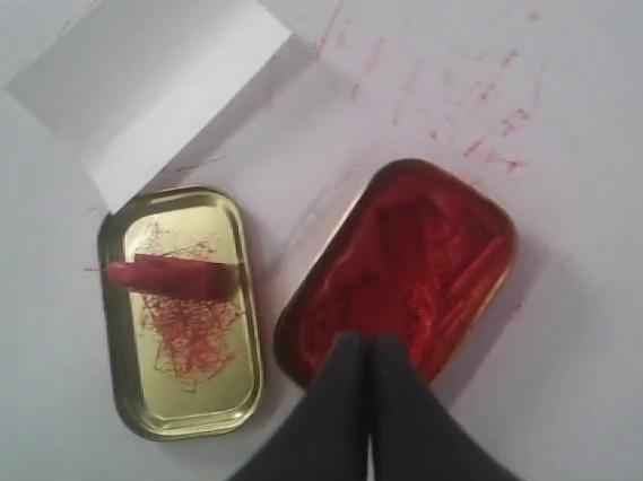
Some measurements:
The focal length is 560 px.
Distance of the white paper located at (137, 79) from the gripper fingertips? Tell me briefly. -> 28.8 centimeters.
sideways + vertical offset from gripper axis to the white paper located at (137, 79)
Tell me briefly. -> The gripper should go 13.2 centimeters left and 4.9 centimeters up.
